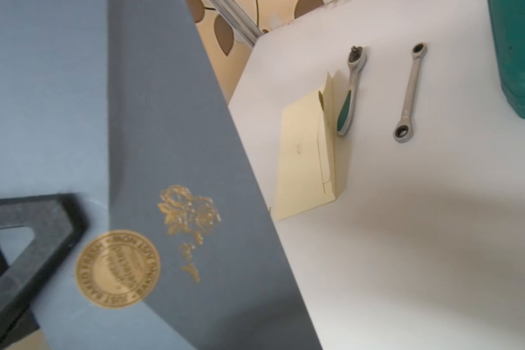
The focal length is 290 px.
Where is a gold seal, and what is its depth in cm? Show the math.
Pixel: (117, 269)
Endpoints: (88, 299), (147, 239)
Size in pixels = √((147 - 88)² + (299 - 239)²) = 84 px
Real size ≈ 3.0 cm
Distance from the camera = focal length × real size / size in pixels = 290 × 3.0 / 84 = 10.4 cm
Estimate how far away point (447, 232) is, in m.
0.275
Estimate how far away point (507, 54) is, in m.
0.247
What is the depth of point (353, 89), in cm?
42.9
